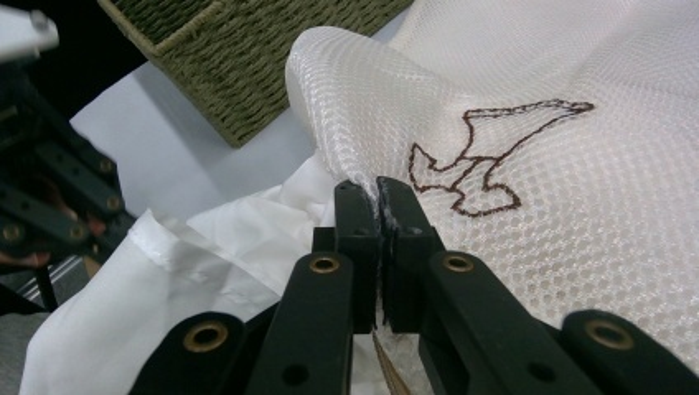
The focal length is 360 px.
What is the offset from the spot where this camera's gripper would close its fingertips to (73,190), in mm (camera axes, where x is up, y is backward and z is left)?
(10, -59, 142)

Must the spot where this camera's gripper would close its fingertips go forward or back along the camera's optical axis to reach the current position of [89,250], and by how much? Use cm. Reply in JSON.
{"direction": "forward", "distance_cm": 6.0}

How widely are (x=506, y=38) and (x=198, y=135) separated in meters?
0.310

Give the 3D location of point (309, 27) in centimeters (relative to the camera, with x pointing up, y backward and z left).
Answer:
(15.1, -31.6, 3.5)

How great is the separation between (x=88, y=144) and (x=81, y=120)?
0.384 m

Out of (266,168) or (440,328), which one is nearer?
(440,328)

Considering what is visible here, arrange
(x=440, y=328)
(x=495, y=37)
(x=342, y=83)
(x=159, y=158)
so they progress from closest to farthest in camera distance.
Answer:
(x=440, y=328)
(x=342, y=83)
(x=495, y=37)
(x=159, y=158)

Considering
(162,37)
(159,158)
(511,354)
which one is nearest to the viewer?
(511,354)

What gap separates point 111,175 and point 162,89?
31.8cm

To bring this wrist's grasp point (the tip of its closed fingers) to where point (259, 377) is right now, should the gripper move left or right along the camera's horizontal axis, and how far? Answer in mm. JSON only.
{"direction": "left", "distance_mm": 21}

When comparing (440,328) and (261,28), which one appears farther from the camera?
(261,28)

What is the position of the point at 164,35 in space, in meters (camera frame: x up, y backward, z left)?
(0.218, -0.478, 0.249)

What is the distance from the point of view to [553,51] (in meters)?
0.259

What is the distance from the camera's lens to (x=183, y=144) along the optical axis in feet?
1.262

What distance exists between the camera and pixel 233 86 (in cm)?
30.3

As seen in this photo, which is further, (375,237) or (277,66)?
(277,66)

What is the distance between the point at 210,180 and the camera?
346mm

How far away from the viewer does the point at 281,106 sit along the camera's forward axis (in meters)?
0.346

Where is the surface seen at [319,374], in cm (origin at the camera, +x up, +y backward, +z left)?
(-2.4, -4.8, 0.4)

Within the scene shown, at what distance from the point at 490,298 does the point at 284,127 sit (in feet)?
1.030

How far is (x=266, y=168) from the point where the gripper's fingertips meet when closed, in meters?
0.237

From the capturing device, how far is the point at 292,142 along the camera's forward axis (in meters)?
0.338

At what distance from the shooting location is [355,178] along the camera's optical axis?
117mm

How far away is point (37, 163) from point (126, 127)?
301mm

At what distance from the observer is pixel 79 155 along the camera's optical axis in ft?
0.574

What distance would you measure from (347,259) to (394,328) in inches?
0.87

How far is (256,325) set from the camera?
65 millimetres
